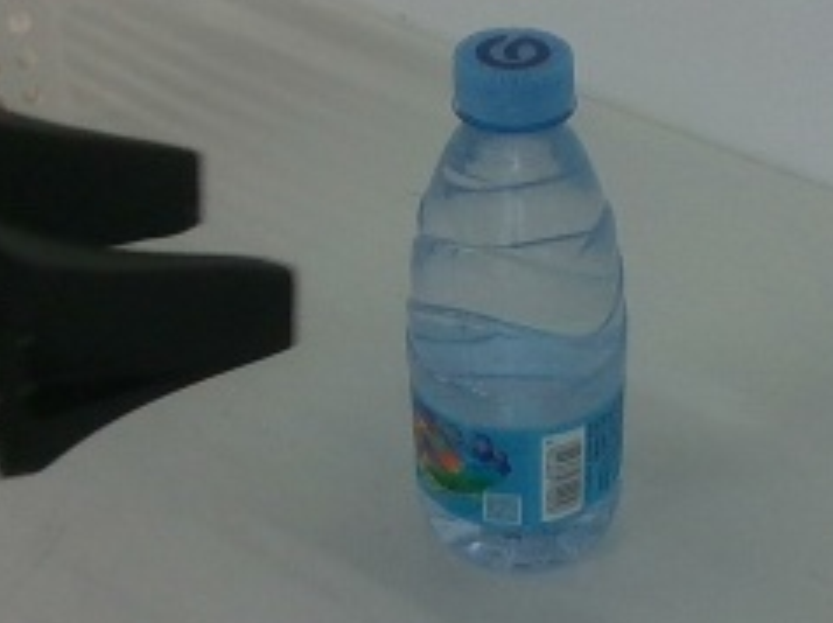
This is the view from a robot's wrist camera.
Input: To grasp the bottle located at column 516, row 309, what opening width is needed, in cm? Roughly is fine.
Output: About 6 centimeters.
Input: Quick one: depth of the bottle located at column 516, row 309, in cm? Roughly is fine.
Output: About 43 centimeters.
